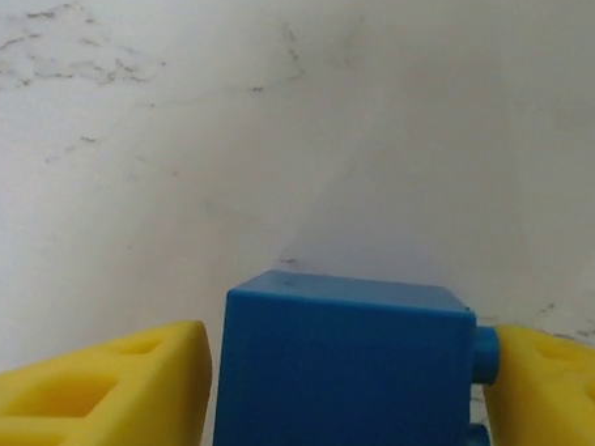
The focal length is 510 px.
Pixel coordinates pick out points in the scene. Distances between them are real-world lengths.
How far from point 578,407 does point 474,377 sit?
0.073 ft

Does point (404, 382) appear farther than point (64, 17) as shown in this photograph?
No

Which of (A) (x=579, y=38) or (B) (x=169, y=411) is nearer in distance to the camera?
(B) (x=169, y=411)

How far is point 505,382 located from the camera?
8.2 centimetres

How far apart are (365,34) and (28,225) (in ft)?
0.282

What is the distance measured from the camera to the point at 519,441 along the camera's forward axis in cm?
7.6

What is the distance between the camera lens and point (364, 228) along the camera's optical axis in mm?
109

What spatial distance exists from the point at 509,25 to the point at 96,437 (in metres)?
0.104

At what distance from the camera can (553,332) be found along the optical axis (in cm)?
10.4

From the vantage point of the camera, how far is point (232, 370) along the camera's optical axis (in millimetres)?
83

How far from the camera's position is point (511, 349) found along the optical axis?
8.0cm

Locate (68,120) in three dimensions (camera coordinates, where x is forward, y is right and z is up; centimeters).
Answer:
(11.8, -5.1, 2.3)

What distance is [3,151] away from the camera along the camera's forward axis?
120 millimetres

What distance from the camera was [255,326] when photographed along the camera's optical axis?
83mm

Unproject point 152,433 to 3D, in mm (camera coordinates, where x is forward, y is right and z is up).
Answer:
(73, -20, -29)

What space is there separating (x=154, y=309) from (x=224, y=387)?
0.125 ft

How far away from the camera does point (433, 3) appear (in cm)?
10.6

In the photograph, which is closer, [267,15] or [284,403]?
[284,403]

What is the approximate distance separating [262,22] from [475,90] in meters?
0.049

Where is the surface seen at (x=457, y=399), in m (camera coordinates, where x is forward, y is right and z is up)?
(0.079, 0.025, -0.027)
